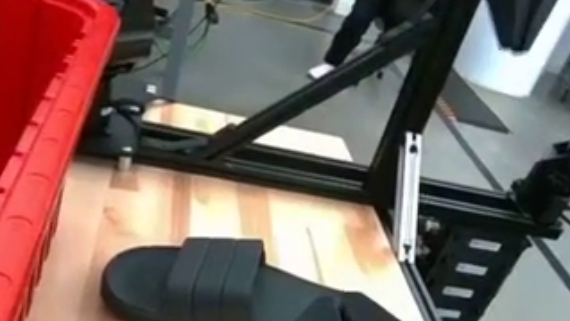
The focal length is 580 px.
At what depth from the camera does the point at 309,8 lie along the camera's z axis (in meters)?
4.875

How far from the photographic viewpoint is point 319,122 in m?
3.125

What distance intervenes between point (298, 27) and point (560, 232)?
390.7 cm

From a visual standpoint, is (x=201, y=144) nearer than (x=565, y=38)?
Yes

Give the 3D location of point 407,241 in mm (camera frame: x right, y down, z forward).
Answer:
(143, 94, 668)

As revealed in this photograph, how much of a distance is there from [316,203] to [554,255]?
243.3cm

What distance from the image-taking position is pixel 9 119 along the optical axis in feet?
1.645

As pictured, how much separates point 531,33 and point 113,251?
0.390 m

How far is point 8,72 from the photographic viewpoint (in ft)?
1.592

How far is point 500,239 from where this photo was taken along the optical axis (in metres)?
0.795

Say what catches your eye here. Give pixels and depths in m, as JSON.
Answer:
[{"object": "slide", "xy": [207, 287], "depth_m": 0.441}, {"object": "table", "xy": [314, 237], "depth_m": 0.647}]

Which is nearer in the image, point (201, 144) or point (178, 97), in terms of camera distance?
point (201, 144)

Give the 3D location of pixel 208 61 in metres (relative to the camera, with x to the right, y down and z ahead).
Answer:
(-0.428, -0.547, 3.352)

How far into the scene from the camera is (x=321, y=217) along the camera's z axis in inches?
27.23

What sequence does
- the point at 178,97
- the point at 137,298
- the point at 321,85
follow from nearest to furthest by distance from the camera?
the point at 137,298, the point at 321,85, the point at 178,97

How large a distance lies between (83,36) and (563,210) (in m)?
0.666

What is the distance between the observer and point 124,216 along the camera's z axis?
0.587 metres

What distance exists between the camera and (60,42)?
47.9 cm
